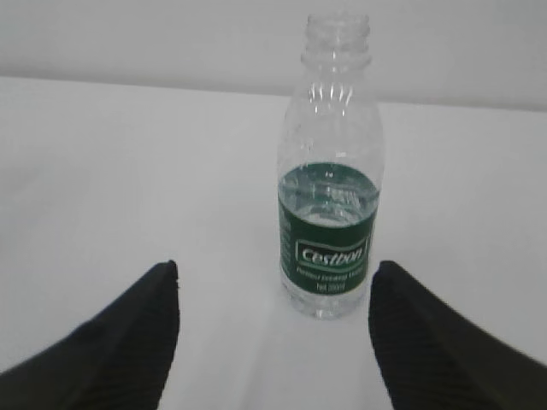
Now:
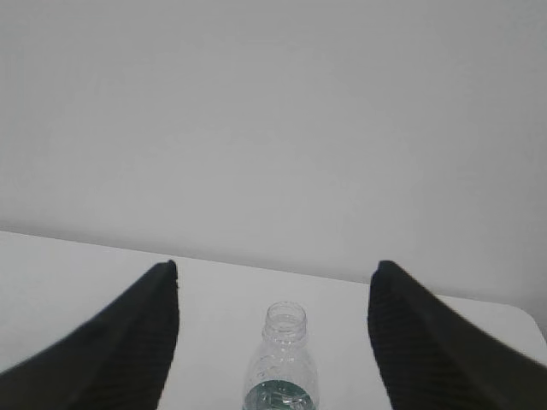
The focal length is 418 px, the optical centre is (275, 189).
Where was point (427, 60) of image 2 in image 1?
out of view
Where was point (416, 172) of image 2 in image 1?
out of view
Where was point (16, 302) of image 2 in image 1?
[14, 137]
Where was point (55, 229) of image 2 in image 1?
[54, 71]
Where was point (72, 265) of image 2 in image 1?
[75, 104]
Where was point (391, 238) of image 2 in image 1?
[458, 41]
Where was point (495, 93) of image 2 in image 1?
out of view
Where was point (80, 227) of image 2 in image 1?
[81, 66]
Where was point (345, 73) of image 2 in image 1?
out of view
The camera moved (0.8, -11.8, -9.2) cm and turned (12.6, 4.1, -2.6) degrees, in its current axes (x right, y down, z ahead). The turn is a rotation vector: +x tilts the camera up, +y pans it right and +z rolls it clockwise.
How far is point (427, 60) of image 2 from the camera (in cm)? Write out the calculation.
Same point in image 1: out of view, so can't triangulate
Estimated depth ≈ 47.6 cm
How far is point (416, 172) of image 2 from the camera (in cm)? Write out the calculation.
Same point in image 1: out of view, so can't triangulate
Estimated depth ≈ 54.4 cm
